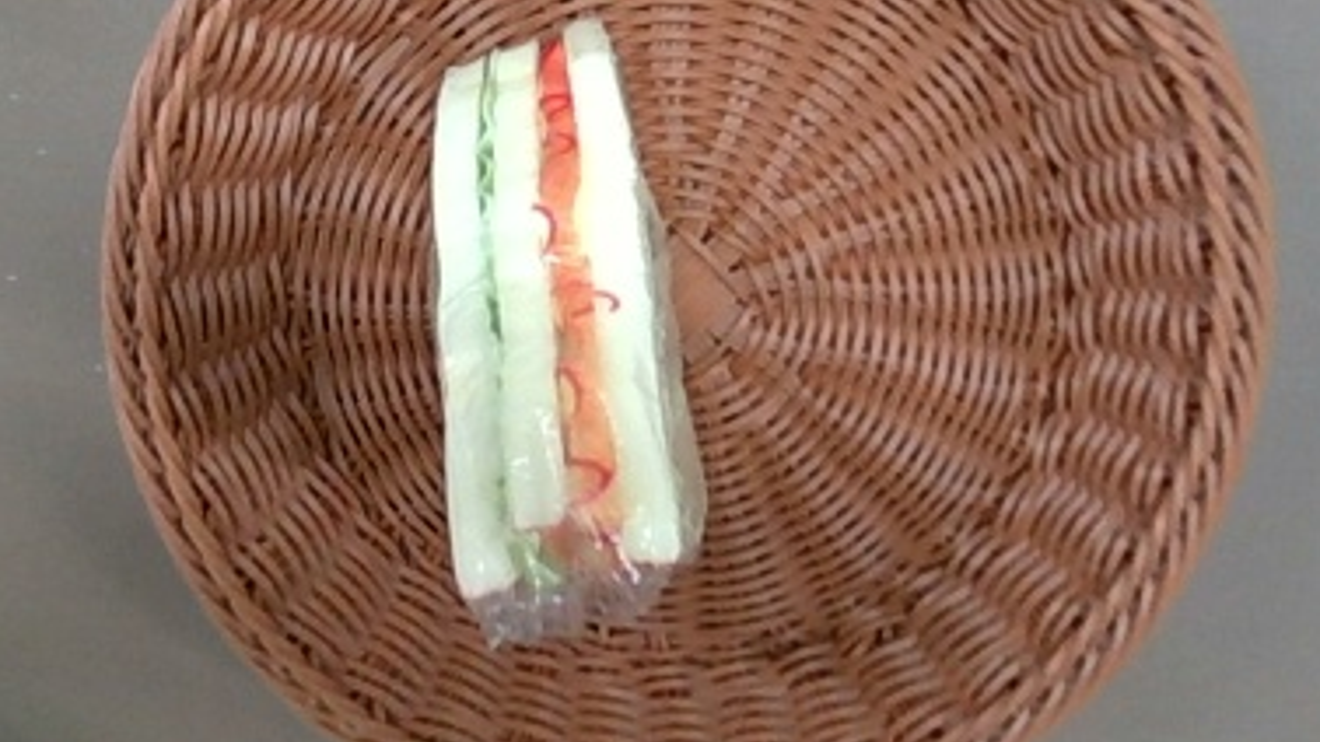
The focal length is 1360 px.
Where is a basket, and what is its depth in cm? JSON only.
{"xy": [950, 141], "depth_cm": 37.2}
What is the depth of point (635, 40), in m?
0.374
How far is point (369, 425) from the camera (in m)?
0.396
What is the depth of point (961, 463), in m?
0.391
